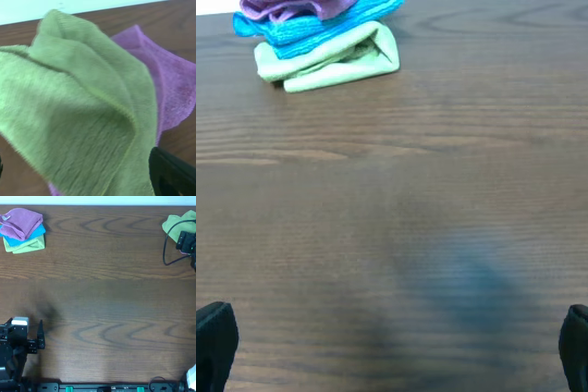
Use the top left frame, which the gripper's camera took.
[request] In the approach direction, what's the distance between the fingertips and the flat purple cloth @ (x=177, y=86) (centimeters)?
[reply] 11.3
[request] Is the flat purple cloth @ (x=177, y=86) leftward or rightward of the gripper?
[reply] right
